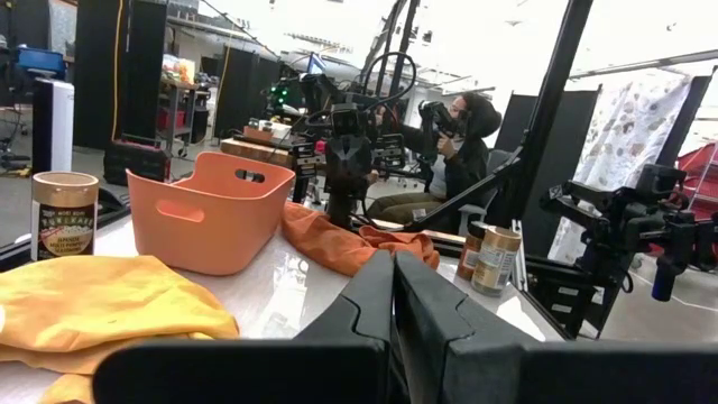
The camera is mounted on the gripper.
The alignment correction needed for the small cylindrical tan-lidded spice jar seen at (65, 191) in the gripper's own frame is 33.5 centimeters left and 6.4 centimeters down.
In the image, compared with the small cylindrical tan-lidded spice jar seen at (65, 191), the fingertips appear lower.
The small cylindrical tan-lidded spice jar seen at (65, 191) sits 43.9 centimeters from the gripper's fingertips.
